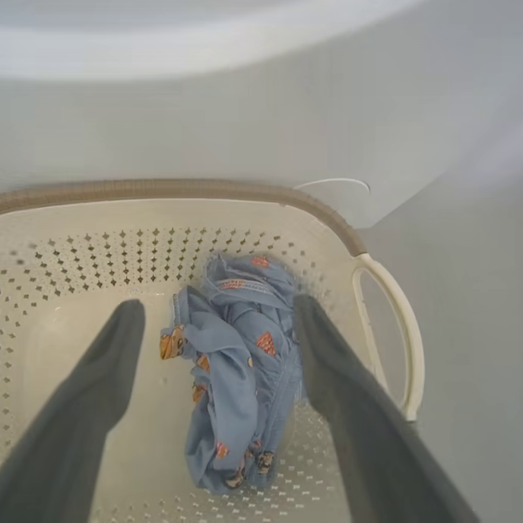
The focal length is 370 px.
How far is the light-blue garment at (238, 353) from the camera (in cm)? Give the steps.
Real size ≈ 17.0 cm
Endpoints: (231, 258), (249, 481)
Size in pixels = √((249 - 231)² + (481 - 258)²) = 224 px
Depth = focal length · real size / size in pixels = 370 · 17.0 / 224 = 28.1 cm
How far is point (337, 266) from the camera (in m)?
0.270
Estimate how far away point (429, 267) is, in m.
0.427
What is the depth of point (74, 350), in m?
0.318
